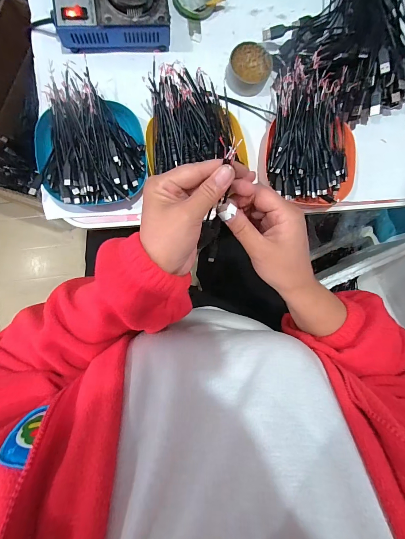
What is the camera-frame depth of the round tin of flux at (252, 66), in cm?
41.1
